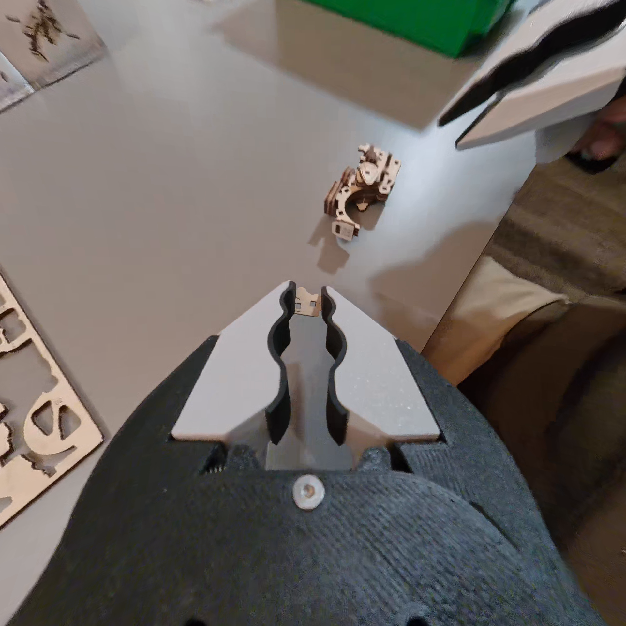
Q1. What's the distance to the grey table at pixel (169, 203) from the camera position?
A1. ~22 cm

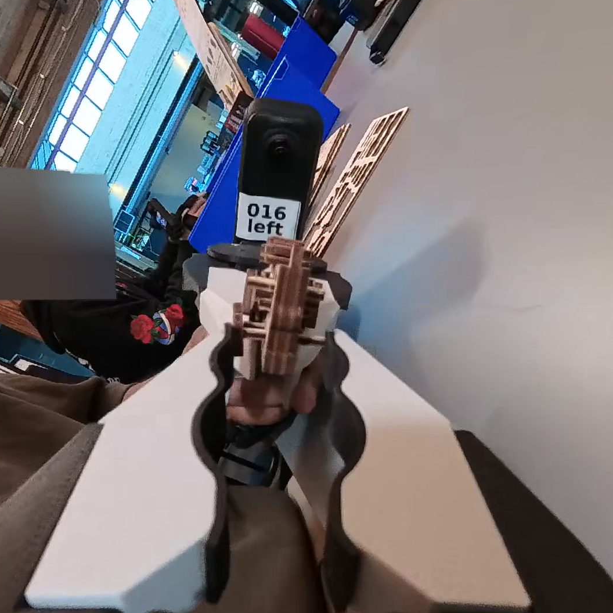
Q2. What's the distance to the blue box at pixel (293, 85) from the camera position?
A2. ~68 cm

